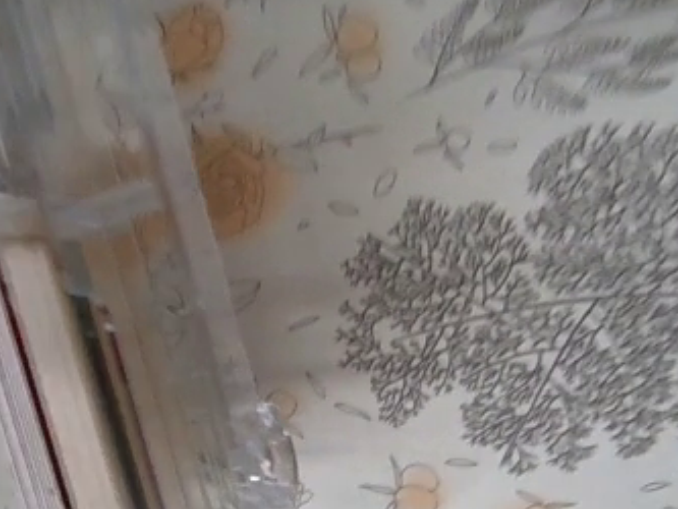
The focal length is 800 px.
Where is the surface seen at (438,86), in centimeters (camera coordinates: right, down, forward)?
(2.4, -4.1, 20.6)

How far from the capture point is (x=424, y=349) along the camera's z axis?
21.0cm

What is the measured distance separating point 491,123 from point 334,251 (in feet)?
0.163

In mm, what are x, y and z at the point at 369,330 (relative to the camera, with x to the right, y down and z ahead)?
(8, 20, 212)

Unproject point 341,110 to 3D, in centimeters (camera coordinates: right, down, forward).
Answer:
(0.0, -3.7, 21.1)

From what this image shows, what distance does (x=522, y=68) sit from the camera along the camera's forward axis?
7.99 inches

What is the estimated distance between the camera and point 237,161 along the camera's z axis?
8.50 inches

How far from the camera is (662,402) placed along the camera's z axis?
0.200 metres

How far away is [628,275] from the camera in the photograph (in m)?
0.201

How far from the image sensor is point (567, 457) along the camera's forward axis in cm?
20.5

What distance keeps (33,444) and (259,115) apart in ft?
0.380

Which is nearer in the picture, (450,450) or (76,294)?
(76,294)

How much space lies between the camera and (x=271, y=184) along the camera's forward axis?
21.5cm

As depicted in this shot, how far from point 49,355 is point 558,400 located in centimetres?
13.2

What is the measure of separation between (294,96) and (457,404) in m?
0.090

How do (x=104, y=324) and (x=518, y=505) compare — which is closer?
(x=104, y=324)

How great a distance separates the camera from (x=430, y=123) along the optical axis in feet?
0.679

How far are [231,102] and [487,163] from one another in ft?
0.225

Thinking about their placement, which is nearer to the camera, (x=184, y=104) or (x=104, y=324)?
(x=104, y=324)

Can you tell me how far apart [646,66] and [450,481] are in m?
0.111

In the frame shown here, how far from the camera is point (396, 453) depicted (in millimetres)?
212
